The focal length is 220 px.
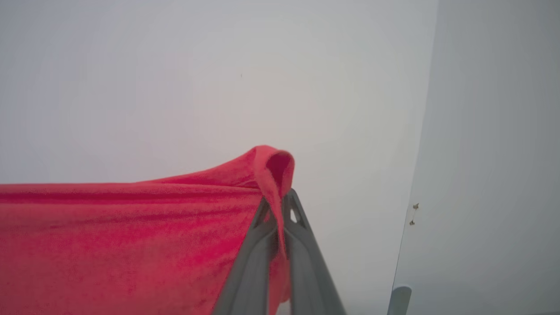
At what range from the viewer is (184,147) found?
0.997 ft

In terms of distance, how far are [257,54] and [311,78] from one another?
0.240 ft

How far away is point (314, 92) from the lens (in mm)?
288

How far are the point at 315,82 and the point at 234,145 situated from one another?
0.132 metres

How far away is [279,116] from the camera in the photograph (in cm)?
28.9

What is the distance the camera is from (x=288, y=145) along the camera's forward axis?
29.6cm

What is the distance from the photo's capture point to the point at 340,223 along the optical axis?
0.323m

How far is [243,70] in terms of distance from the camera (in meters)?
0.286

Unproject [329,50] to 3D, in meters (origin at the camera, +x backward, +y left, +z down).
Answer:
(-0.282, -0.061, -0.132)

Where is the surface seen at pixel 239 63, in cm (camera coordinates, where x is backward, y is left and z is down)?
(-28.9, 5.2, -11.9)

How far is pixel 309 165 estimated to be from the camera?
30.1 cm

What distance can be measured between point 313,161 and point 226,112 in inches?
5.16

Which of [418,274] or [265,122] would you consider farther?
[418,274]

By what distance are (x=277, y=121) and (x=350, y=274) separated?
0.281 meters

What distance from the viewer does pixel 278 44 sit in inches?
11.06

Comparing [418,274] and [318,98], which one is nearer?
[318,98]
